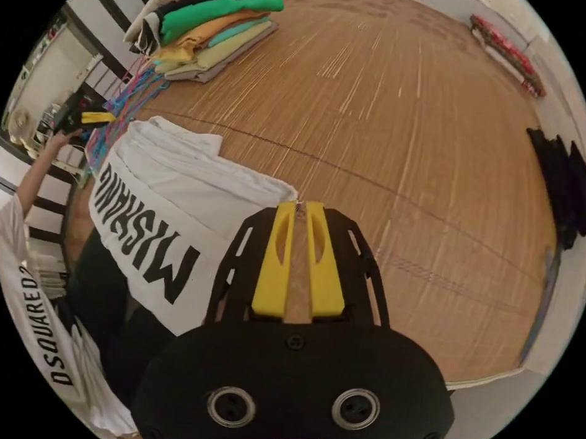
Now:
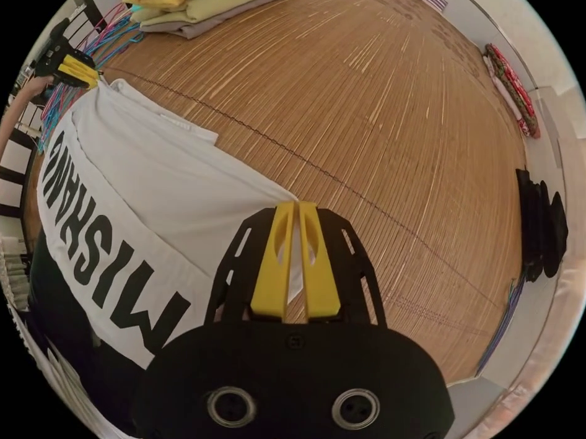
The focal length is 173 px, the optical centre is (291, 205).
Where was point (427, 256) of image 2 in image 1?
[418, 214]
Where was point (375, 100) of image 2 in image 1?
[345, 95]
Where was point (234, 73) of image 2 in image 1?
[238, 101]
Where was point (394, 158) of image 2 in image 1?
[365, 134]
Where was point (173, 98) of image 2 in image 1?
[199, 125]
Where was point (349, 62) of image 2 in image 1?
[322, 72]
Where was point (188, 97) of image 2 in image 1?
[209, 122]
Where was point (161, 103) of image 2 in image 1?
[192, 128]
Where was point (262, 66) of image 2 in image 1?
[257, 92]
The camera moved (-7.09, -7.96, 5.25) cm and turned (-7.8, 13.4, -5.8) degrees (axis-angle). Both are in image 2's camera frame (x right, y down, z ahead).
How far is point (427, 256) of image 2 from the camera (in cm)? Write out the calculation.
In image 1: (418, 214)
Lens distortion: too large to triangulate
Estimated depth ≈ 20.9 cm
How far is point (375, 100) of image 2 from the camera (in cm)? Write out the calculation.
In image 1: (345, 95)
Lens distortion: too large to triangulate
Estimated depth ≈ 22.6 cm
